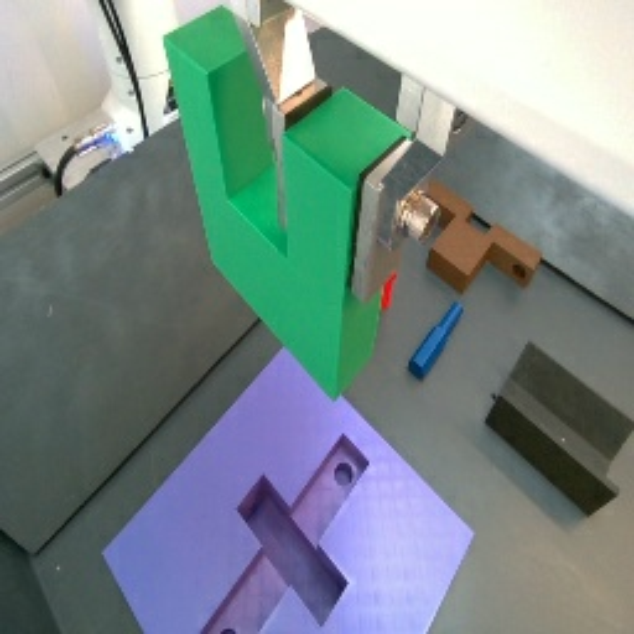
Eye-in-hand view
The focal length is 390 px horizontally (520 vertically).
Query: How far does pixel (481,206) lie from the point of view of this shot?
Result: 60.1 cm.
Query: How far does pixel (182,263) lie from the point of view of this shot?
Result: 45.0 cm.
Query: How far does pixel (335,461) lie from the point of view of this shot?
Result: 38.8 cm.
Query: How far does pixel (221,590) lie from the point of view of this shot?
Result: 31.6 cm.
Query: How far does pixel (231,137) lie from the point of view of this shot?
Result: 17.3 cm.
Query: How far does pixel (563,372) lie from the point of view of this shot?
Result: 43.4 cm.
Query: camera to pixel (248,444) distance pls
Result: 37.6 cm.
